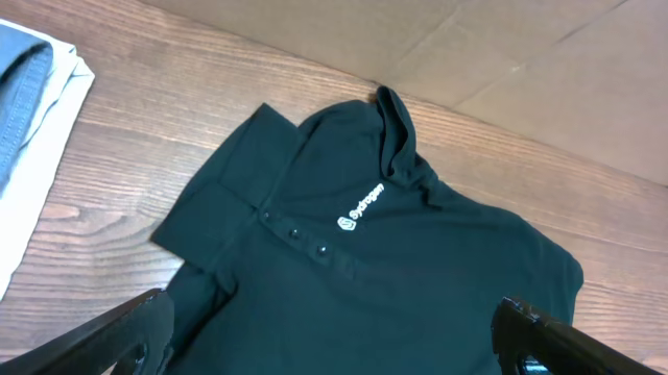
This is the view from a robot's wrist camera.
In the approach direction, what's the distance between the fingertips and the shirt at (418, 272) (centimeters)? 28.9 centimeters.
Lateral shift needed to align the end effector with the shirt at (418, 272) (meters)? 0.111 meters right.
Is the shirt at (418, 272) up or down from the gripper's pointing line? Down.
